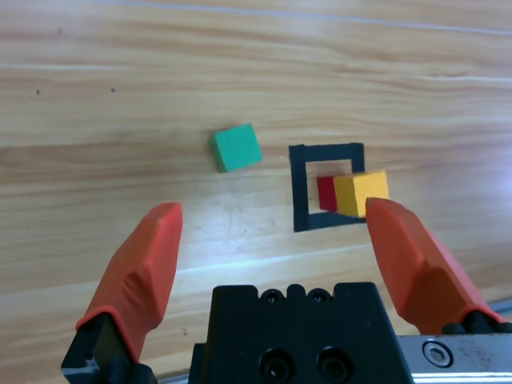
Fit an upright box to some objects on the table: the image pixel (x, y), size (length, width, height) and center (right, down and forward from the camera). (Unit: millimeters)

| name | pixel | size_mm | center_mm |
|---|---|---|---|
| red cube | [328, 202] | [40, 6, 36] | [82, 2, 369] |

